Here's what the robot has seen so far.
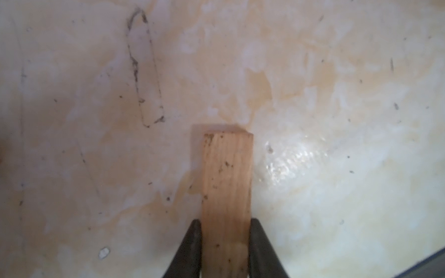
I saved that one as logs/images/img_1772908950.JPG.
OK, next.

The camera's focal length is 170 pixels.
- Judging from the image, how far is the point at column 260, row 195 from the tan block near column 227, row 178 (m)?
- Around 0.030 m
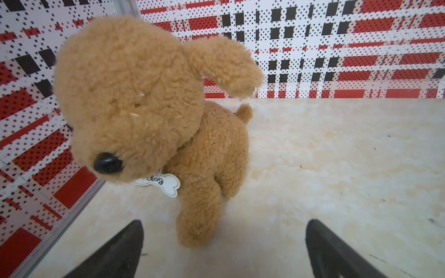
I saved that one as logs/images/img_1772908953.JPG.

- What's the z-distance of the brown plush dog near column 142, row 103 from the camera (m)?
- Around 0.113 m
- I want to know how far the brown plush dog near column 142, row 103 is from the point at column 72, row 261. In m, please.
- Around 0.211 m
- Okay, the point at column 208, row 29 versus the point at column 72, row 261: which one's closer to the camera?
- The point at column 72, row 261
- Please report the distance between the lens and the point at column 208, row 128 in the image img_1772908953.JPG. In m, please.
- Around 0.183 m
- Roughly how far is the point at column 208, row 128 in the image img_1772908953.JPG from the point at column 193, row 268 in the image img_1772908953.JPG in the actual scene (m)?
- Around 0.138 m
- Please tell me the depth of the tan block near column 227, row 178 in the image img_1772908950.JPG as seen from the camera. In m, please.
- Around 0.081 m
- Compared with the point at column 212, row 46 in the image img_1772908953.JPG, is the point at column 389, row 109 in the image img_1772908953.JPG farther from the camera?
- Yes
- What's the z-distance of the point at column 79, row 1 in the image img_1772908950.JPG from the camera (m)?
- Around 0.084 m
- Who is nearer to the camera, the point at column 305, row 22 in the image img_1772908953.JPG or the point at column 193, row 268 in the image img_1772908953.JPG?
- The point at column 193, row 268 in the image img_1772908953.JPG
